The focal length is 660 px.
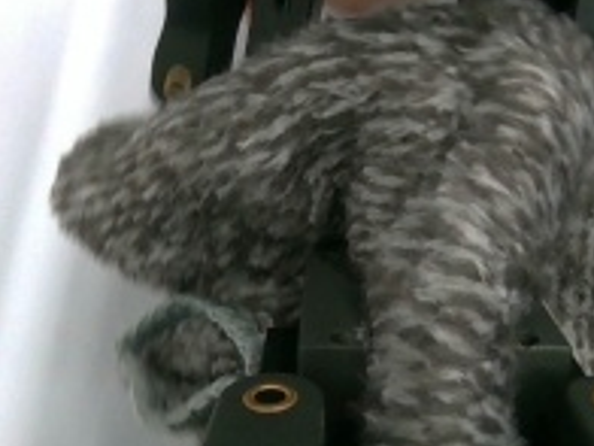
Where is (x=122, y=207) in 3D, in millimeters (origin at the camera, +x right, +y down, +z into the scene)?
(-25, -2, 99)

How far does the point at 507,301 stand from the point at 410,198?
0.68 inches

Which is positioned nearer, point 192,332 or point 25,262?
point 192,332

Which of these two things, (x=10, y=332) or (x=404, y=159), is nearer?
(x=404, y=159)

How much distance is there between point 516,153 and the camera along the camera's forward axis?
0.263ft

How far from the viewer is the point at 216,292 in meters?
0.109

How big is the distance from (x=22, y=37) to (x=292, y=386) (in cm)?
18.7

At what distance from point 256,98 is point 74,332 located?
0.382 feet

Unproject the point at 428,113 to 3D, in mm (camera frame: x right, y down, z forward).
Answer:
(17, -14, 85)

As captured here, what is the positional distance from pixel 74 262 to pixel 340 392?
132 mm

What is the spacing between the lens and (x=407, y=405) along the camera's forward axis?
0.235 ft

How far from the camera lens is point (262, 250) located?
101 millimetres

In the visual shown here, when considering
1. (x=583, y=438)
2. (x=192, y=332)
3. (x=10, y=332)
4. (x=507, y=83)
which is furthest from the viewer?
(x=10, y=332)

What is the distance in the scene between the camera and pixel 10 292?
18.8 centimetres

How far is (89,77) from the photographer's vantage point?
21.5 cm

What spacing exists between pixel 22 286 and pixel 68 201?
3.91 inches

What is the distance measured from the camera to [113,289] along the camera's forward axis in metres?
0.188

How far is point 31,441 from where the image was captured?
0.568 feet

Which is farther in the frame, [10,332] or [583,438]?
[10,332]

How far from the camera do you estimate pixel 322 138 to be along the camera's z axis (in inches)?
3.59

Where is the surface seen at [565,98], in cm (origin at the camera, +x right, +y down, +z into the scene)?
(3.5, -1.6, 8.3)

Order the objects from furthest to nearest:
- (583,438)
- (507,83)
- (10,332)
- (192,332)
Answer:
(10,332) → (192,332) → (507,83) → (583,438)

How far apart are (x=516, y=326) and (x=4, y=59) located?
7.61 inches
